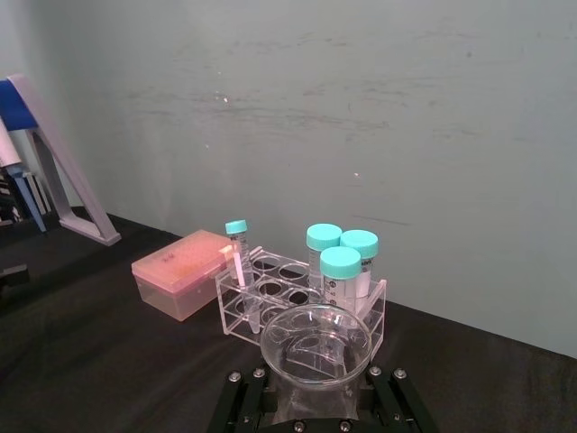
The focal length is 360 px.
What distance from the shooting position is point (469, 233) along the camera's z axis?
617mm

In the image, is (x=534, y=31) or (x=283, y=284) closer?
(x=283, y=284)

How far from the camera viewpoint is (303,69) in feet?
2.20

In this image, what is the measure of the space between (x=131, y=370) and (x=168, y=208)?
0.79m

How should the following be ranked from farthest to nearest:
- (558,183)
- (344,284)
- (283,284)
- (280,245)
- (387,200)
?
(280,245) > (387,200) > (558,183) > (283,284) > (344,284)

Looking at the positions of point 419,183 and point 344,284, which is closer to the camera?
point 344,284

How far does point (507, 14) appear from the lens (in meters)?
0.48

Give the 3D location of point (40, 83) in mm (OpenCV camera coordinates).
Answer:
(-864, -467, 1226)

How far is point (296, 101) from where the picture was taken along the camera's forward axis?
0.71 m

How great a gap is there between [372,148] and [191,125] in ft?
1.56

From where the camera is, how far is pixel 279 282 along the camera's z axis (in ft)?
1.36

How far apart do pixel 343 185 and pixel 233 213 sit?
0.34 m

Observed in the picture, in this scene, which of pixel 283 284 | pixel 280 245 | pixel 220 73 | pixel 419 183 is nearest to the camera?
pixel 283 284

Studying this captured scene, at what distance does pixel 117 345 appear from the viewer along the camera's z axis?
0.39 m

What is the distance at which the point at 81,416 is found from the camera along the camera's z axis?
31.1 cm

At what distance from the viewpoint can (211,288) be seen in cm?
43.4

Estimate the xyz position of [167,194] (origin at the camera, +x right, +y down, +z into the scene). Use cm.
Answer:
(-36.2, -6.9, 106.4)

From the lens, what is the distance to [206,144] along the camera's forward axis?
88.9cm

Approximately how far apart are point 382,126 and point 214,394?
0.51 metres

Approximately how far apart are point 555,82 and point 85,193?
710 mm

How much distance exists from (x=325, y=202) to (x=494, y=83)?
36.9 centimetres

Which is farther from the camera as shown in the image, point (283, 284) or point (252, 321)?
point (283, 284)

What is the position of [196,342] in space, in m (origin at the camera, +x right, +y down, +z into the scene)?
(-0.099, 0.135, 0.382)
